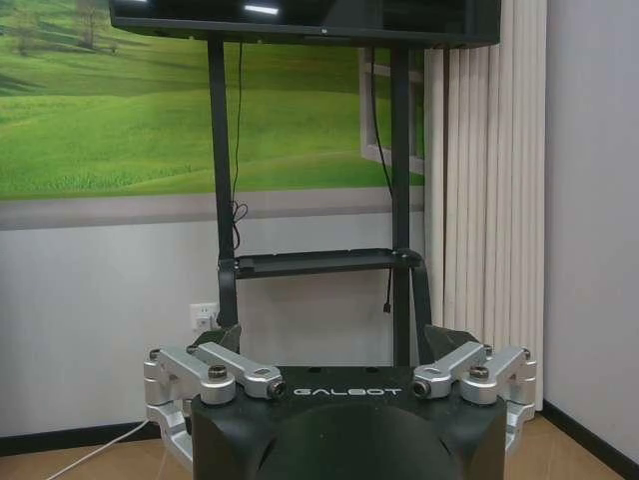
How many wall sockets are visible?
One wall socket.
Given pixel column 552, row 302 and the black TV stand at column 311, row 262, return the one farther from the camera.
Pixel column 552, row 302
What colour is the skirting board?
The skirting board is black.
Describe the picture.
A dark gripper with silver linkages faces a black stand holding a screen, in front of a wall with a green meadow mural and a pale curtain to the right.
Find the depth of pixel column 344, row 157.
122.7 cm
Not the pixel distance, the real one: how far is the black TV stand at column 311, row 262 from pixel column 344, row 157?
39.4 cm
